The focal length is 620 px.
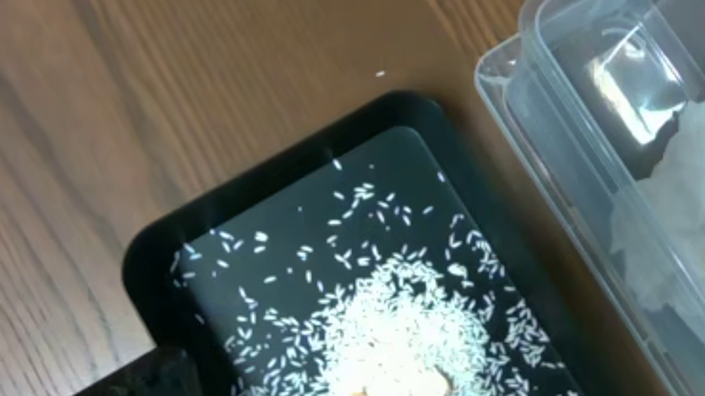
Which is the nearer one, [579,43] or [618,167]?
[618,167]

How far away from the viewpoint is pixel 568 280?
1.225 ft

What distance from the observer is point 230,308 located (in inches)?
14.69

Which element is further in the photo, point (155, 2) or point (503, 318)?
point (155, 2)

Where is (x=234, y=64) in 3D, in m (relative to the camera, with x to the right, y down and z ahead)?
(-0.072, -0.084, 0.400)

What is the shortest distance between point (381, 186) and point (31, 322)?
204mm

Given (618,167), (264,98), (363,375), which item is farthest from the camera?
(264,98)

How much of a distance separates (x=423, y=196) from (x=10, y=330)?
0.237 m

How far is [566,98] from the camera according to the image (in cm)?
29.5

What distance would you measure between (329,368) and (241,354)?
0.162ft

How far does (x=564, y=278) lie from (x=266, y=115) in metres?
0.210

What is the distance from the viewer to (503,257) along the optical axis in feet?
1.237

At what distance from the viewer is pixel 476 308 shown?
0.371 meters

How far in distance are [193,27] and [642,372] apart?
351 mm

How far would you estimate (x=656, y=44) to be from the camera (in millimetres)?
385

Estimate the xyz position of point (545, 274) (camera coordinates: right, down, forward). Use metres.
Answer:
(0.118, 0.047, 0.370)

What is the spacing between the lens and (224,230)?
0.380m

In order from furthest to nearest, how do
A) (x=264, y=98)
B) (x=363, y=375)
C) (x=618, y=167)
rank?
(x=264, y=98) > (x=363, y=375) > (x=618, y=167)

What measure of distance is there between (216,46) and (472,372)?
0.829 feet

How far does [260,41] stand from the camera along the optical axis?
40.2 centimetres

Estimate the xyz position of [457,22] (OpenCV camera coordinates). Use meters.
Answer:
(0.071, -0.118, 0.405)

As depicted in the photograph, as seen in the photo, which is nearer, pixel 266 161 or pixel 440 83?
pixel 266 161

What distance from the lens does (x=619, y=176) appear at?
0.303 m
